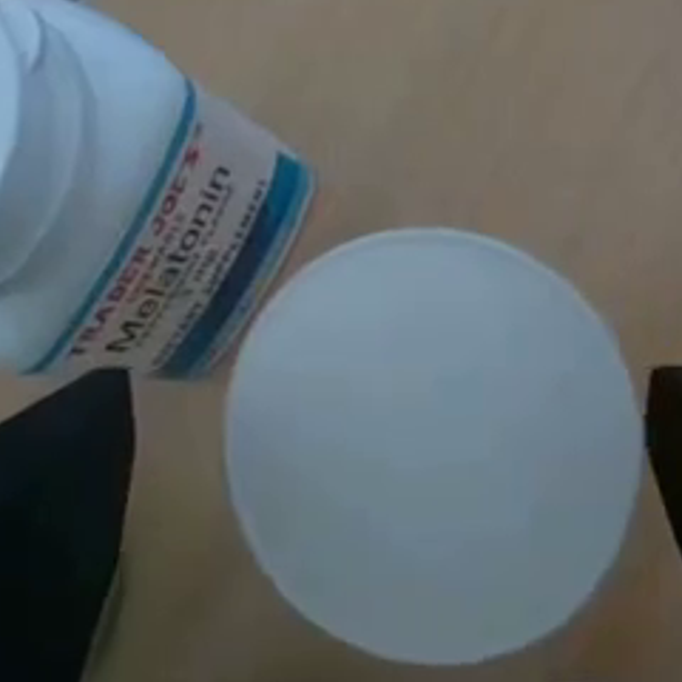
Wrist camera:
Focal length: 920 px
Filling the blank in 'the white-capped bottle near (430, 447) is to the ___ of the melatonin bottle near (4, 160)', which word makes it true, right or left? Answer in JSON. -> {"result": "right"}
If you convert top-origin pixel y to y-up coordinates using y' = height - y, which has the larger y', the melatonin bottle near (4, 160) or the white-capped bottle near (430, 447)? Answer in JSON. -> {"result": "the melatonin bottle"}
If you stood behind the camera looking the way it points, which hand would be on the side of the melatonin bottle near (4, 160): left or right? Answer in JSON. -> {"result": "left"}
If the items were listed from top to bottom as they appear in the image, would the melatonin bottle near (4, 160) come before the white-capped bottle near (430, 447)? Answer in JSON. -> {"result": "yes"}
